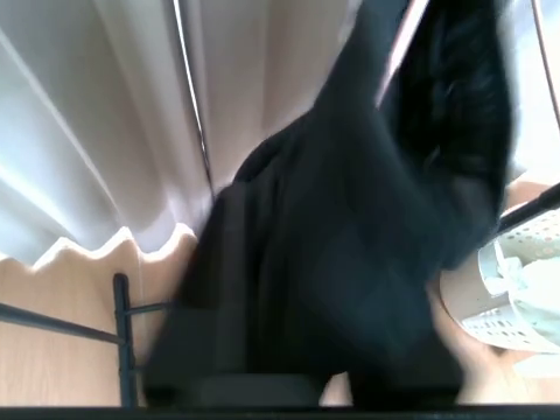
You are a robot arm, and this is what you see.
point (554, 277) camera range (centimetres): 111.7
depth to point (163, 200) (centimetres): 96.8
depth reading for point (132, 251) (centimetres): 120.5
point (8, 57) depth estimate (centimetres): 46.6
